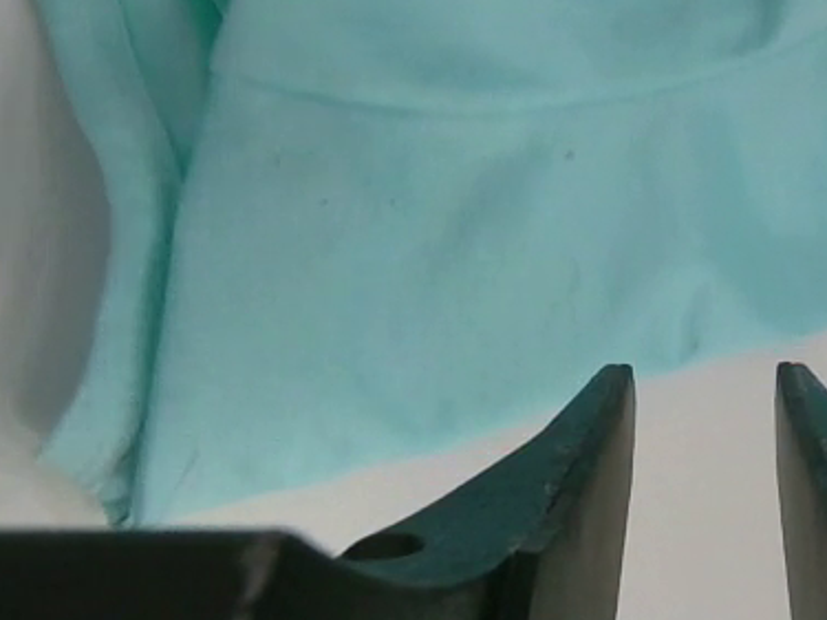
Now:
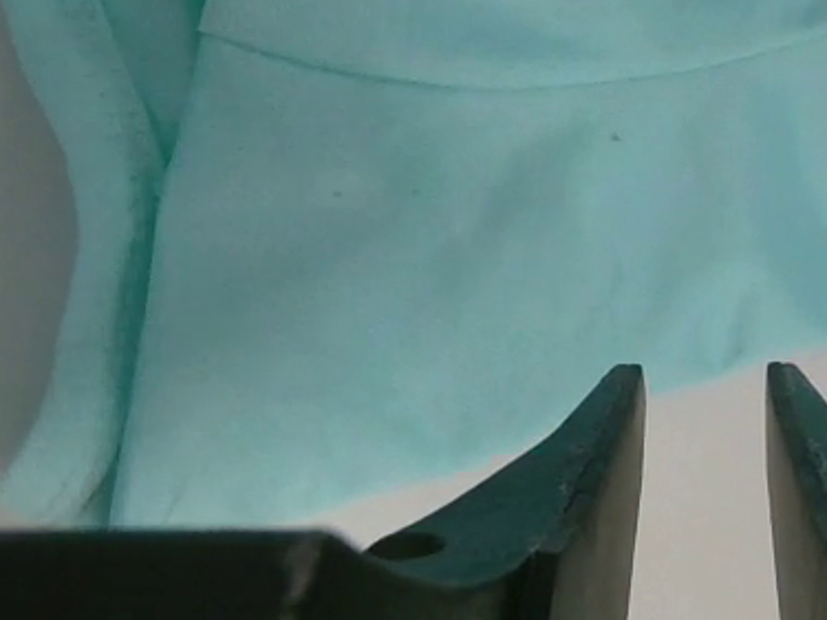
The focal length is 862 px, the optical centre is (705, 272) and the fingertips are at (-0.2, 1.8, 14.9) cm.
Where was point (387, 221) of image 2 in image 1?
[369, 228]
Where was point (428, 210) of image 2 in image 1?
[405, 219]
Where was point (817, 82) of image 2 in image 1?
[752, 104]
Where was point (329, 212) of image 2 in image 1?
[320, 220]
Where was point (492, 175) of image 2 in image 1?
[460, 189]
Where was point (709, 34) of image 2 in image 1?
[649, 63]
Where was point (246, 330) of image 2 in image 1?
[250, 319]
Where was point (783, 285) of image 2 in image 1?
[734, 287]
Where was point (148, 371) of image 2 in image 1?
[168, 353]
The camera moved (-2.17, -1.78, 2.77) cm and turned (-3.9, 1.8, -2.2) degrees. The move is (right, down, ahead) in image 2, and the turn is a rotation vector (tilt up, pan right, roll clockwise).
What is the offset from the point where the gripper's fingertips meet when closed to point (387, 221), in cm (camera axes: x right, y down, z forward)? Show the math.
Same point in image 1: (369, 228)
Lens distortion: small
Without the rotation = (369, 228) rotated by (3.9, -1.8, 2.2) degrees = (338, 154)
Shift in y = 154 − 221 = -67 px
Pixels from centre = 154 − 272 = -118 px
Depth = (focal length × move down − pixels from centre × move ahead) ÷ shift = (862 × (-1.78) − (-118) × 2.77) ÷ (-67) = (-1534.36 − (-326.86)) ÷ (-67) = -1207.5 ÷ (-67) = 18.0 cm
Right of the camera = (x − centre x) × depth ÷ focal length = (387 − 705) × 18.0 ÷ 862 = -6.6 cm
Down from the camera = (y − centre y) × depth ÷ focal length = (221 − 272) × 18.0 ÷ 862 = -1.1 cm
Offset = (right, down, depth) − fingertips = (-6.6, -1.1, 18.0) − (-0.2, 1.8, 14.9) = (-6.4, -2.9, 3.1) cm
Between the fingers? no
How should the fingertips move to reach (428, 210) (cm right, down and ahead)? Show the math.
Same point in image 1: (405, 219)
Lens distortion: small
Without the rotation = (405, 219) rotated by (3.9, -1.8, 2.2) degrees = (375, 147)
Shift in y = 147 − 210 = -63 px
Pixels from centre = 147 − 272 = -125 px
Depth = (focal length × move down − pixels from centre × move ahead) ÷ shift = (862 × (-1.78) − (-125) × 2.77) ÷ (-63) = (-1534.36 − (-346.25)) ÷ (-63) = -1188.11 ÷ (-63) = 18.9 cm
Right of the camera = (x − centre x) × depth ÷ focal length = (428 − 705) × 18.9 ÷ 862 = -6.1 cm
Down from the camera = (y − centre y) × depth ÷ focal length = (210 − 272) × 18.9 ÷ 862 = -1.4 cm
Offset = (right, down, depth) − fingertips = (-6.1, -1.4, 18.9) − (-0.2, 1.8, 14.9) = (-5.9, -3.2, 4.0) cm
Between the fingers? no
